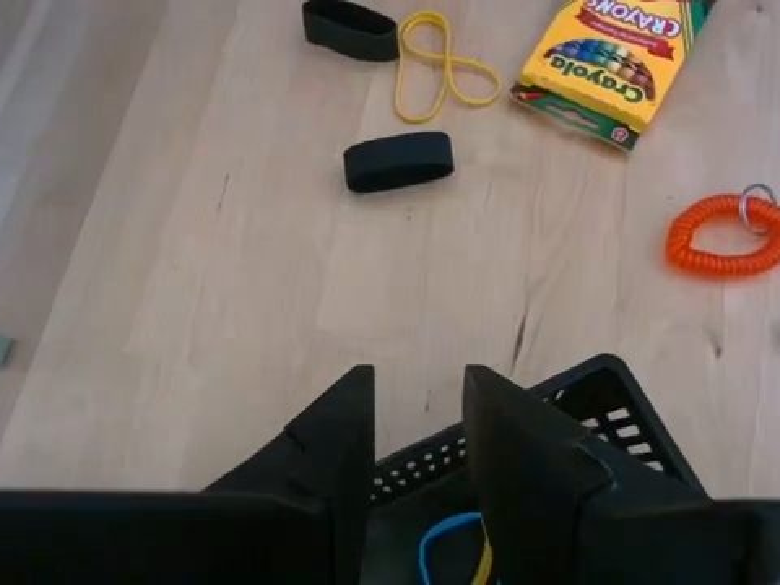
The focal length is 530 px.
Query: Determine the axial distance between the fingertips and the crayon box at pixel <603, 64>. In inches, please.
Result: 8.0 inches
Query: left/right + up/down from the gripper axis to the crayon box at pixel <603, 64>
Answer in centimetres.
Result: 11.3 centimetres right and 7.7 centimetres up
